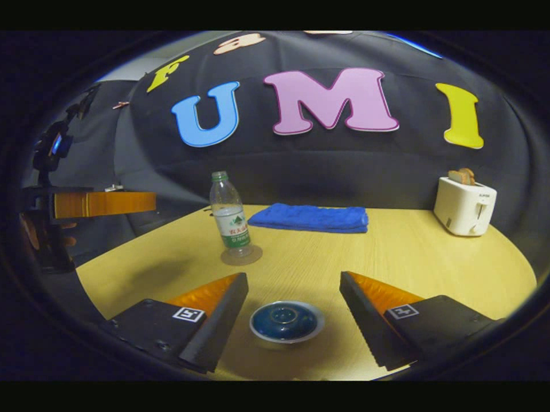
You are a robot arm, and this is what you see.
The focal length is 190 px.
[request] Compute the depth of pixel [263, 74] in camera coordinates. In inches, please. Roughly is fine. Tell me briefly.
[reply] Somewhere near 18 in.
[request] Is pixel [227, 222] or pixel [337, 172] the nearer one? Tell me briefly.
[reply] Pixel [227, 222] is nearer.
[request] what depth is pixel [302, 260] at
In inches, please. Roughly is fine. Tell me briefly.
[reply] I'd estimate 14 in.
[request] Pixel [290, 205] and pixel [391, 159]: which of them is farther from the lens? Tell me briefly.
[reply] Pixel [290, 205] is more distant.
[request] Length of the straight line joining pixel [290, 205] and pixel [227, 222]? In inches, please. Roughly is fine. Tell me briefly.
[reply] Best guess: 14 in.
[request] What's the range from the camera to pixel [419, 191]? In inches, please. Roughly is fine. Tell me briefly.
[reply] Roughly 19 in.
